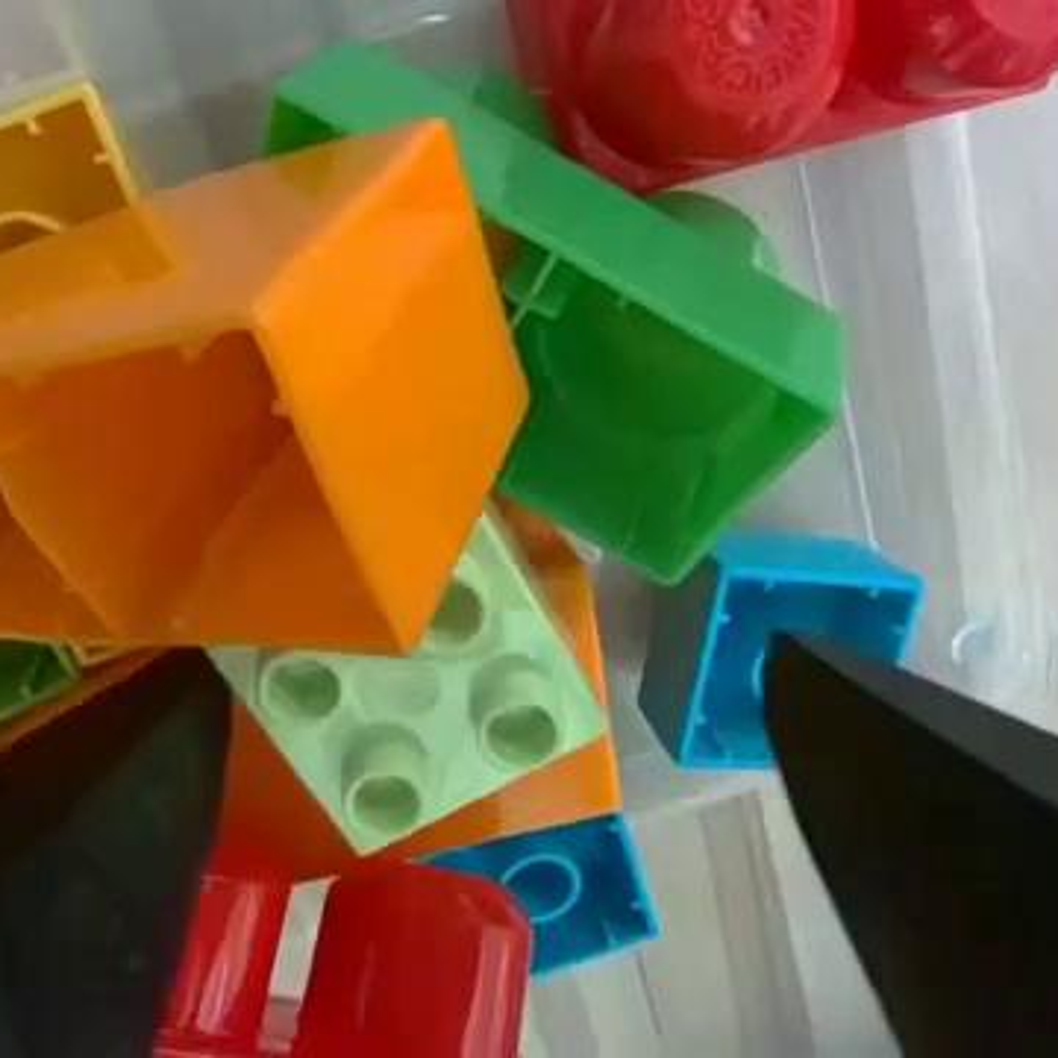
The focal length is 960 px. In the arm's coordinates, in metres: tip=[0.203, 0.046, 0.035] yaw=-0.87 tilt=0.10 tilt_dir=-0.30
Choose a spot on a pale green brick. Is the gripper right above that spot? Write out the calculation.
Pale green brick: pixel (421, 706)
Going straight down, the gripper lands at: (524, 688)
Offset right in the picture: about -0.012 m
Offset up in the picture: about 0.003 m
Picture right, in the arm's axes = (cos(yaw), sin(yaw)) = (cos(-0.87), sin(-0.87)) = (0.645, -0.764)
Picture up, in the arm's axes = (-sin(yaw), cos(yaw)) = (0.764, 0.645)
Move = offset right * picture right + offset up * picture up = -0.012 * (0.645, -0.764) + 0.003 * (0.764, 0.645) = (-0.005, 0.011) m
Goal = tip + move = (0.203, 0.046) + (-0.005, 0.011) = (0.198, 0.057) m
Distance to move = sqrt((-0.005)^2 + 0.011^2) = 0.012 m
Lined up (within 0.02 m)? 0.012 < 0.02, so yes
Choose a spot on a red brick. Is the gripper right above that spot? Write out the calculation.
Red brick: pixel (362, 971)
Going straight down, the gripper lands at: (524, 688)
Offset right in the picture: about -0.018 m
Offset up in the picture: about -0.036 m
Picture right, in the arm's axes = (cos(yaw), sin(yaw)) = (cos(-0.87), sin(-0.87)) = (0.645, -0.764)
Picture up, in the arm's axes = (-sin(yaw), cos(yaw)) = (0.764, 0.645)
Move = offset right * picture right + offset up * picture up = -0.018 * (0.645, -0.764) + (-0.036) * (0.764, 0.645) = (-0.039, -0.009) m
Goal = tip + move = (0.203, 0.046) + (-0.039, -0.009) = (0.164, 0.037) m
Distance to move = sqrt((-0.039)^2 + (-0.009)^2) = 0.040 m
Lined up (within 0.02 m)? 0.040 >= 0.02, so no
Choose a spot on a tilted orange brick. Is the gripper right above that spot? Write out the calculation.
Tilted orange brick: pixel (186, 412)
Going straight down, the gripper lands at: (524, 688)
Offset right in the picture: about -0.032 m
Offset up in the picture: about 0.035 m
Picture right, in the arm's axes = (cos(yaw), sin(yaw)) = (cos(-0.87), sin(-0.87)) = (0.645, -0.764)
Picture up, in the arm's axes = (-sin(yaw), cos(yaw)) = (0.764, 0.645)
Move = offset right * picture right + offset up * picture up = -0.032 * (0.645, -0.764) + 0.035 * (0.764, 0.645) = (0.006, 0.047) m
Goal = tip + move = (0.203, 0.046) + (0.006, 0.047) = (0.209, 0.093) m
Distance to move = sqrt(0.006^2 + 0.047^2) = 0.047 m
Lined up (within 0.02 m)? 0.047 >= 0.02, so no
